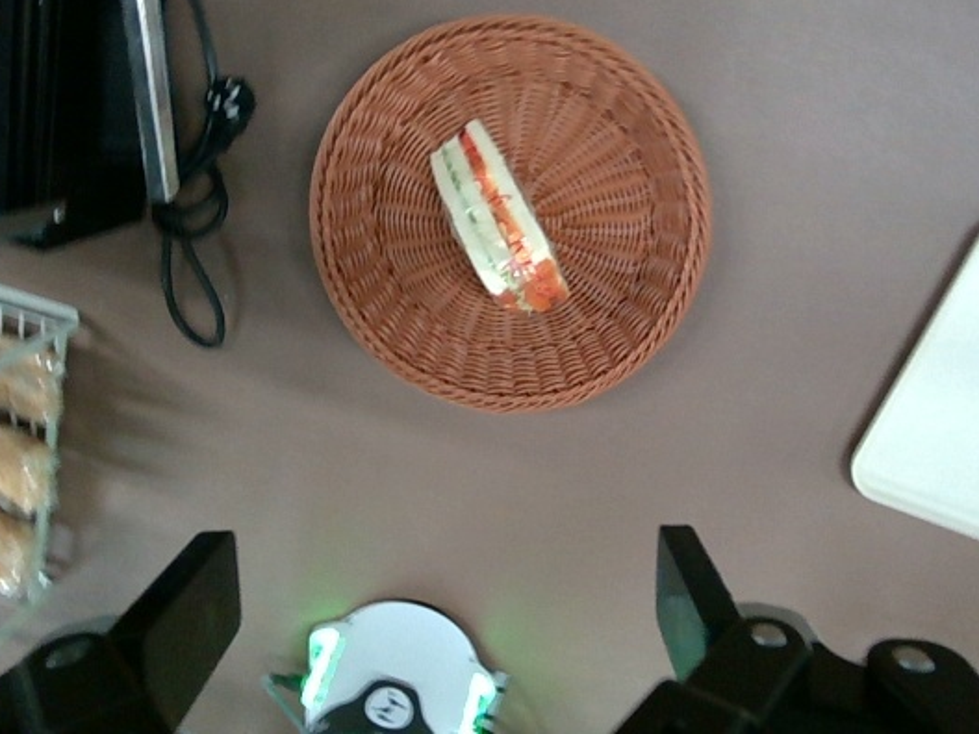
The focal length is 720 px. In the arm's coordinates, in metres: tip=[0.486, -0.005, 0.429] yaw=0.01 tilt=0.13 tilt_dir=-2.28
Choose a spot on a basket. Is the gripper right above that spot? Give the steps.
Basket: pixel (599, 149)
Spot straight below the gripper: (568, 226)
Gap right in the picture ≈ 0.024 m
Gap up in the picture ≈ 0.059 m
Picture right, in the arm's axes = (cos(yaw), sin(yaw)) = (cos(0.01), sin(0.01)) = (1.000, 0.010)
Picture up, in the arm's axes = (-sin(yaw), cos(yaw)) = (-0.010, 1.000)
Move = gap right · picture right + gap up · picture up = 0.024 · (1.000, 0.010) + 0.059 · (-0.010, 1.000) = (0.023, 0.059) m
Target = tip + move = (0.486, -0.005) + (0.023, 0.059) = (0.509, 0.054) m
Length of the move = √(0.023² + 0.059²) = 0.063 m
Lined up (within 0.02 m)? 0.063 ≥ 0.02, so no
